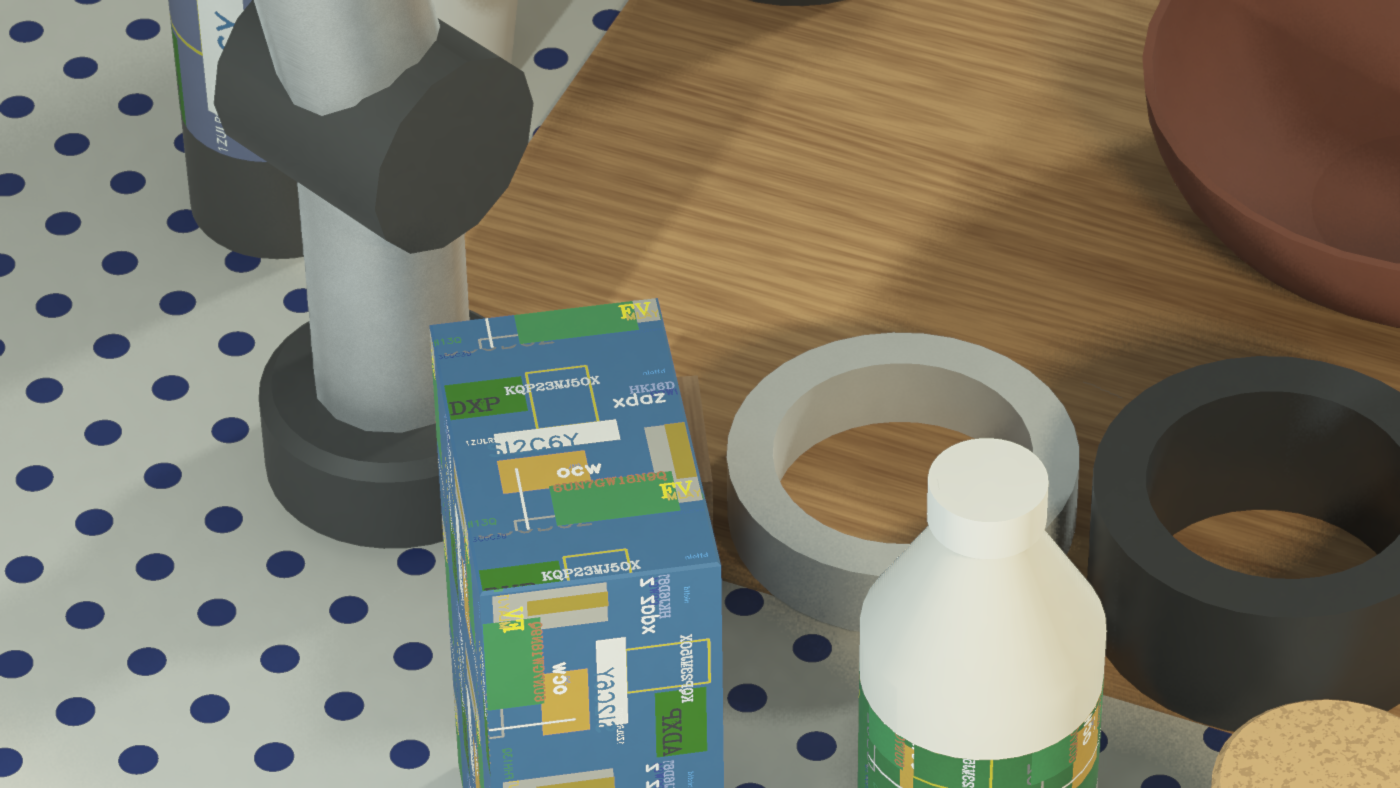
How much deeper does the spot at pixel (826, 380) sit in the image than the box at pixel (576, 554)? Reply in plain English. The spot at pixel (826, 380) is 0.25 m farther back.
How much deeper does the spot at pixel (1294, 12) sit in the image than the bottle at pixel (981, 640)? Reply in plain English. The spot at pixel (1294, 12) is 0.35 m farther back.
How much deeper does the spot at pixel (221, 677) sit in the image than the spot at pixel (494, 656)? Reply in plain English. The spot at pixel (221, 677) is 0.20 m farther back.
How far off is the spot at pixel (443, 671) from whoever took this picture? Reply in plain English. Close to 1.47 m.
Where along the depth axis is the spot at pixel (899, 0), counting from the camera? Reply in plain English. Its depth is about 1.69 m.
